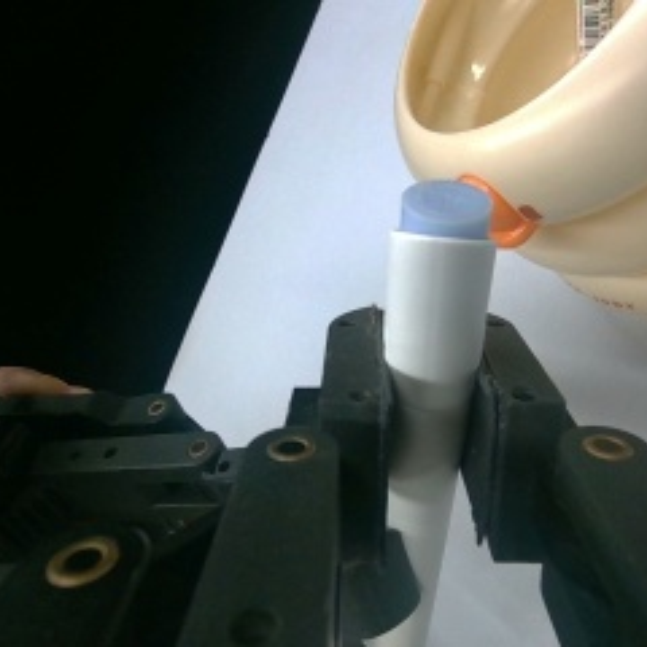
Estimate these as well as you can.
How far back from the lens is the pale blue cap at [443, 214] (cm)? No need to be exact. 8 cm
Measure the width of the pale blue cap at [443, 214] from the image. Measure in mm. 12 mm
